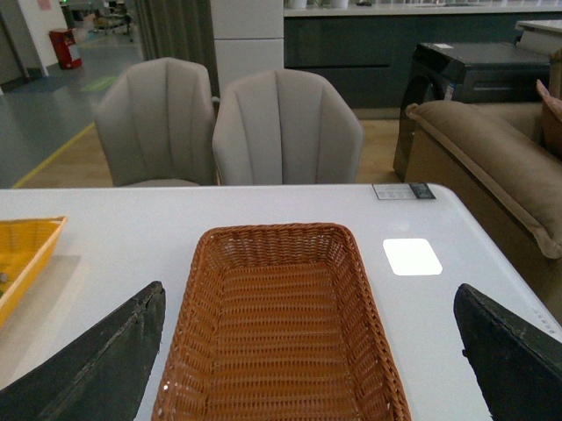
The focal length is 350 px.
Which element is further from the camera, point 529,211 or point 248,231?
point 529,211

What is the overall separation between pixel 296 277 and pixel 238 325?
0.407 feet

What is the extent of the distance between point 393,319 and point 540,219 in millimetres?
647

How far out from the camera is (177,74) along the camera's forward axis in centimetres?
128.1

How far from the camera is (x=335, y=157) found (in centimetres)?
108.1

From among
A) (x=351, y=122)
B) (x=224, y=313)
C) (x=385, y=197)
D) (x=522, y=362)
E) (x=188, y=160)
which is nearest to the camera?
(x=522, y=362)

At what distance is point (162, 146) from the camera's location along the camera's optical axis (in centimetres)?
138.1

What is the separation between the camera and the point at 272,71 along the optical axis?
1073mm

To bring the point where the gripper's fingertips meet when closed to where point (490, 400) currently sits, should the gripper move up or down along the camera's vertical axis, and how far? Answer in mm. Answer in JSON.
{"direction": "down", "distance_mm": 23}

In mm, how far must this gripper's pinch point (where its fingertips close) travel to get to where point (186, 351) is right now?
345

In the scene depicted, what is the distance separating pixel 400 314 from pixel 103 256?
0.511 metres

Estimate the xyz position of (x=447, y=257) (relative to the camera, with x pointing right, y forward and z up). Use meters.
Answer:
(0.301, 0.631, -0.078)

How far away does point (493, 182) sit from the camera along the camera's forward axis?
1.047m

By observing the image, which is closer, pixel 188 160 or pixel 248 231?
pixel 248 231

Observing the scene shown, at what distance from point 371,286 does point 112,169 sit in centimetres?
116.0

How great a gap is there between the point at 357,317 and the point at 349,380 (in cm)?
7.6

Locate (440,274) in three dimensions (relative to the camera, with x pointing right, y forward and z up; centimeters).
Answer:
(26.8, 58.7, -10.2)

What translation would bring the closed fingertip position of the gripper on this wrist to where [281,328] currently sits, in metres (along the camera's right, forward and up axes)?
(-0.008, 0.375, -0.133)

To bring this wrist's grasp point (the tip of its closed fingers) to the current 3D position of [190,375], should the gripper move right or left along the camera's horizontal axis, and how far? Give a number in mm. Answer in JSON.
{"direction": "left", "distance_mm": 109}

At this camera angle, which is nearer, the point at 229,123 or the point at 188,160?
the point at 229,123

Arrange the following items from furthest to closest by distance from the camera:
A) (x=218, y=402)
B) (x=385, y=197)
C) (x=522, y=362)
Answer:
1. (x=385, y=197)
2. (x=218, y=402)
3. (x=522, y=362)

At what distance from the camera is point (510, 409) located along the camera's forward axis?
0.079 metres

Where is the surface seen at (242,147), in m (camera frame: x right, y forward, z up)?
(-0.119, 1.085, 0.207)

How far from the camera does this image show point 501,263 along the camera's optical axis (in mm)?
624

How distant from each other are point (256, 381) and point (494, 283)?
1.404 ft

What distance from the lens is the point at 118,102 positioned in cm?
127.4

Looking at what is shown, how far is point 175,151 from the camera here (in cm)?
137.9
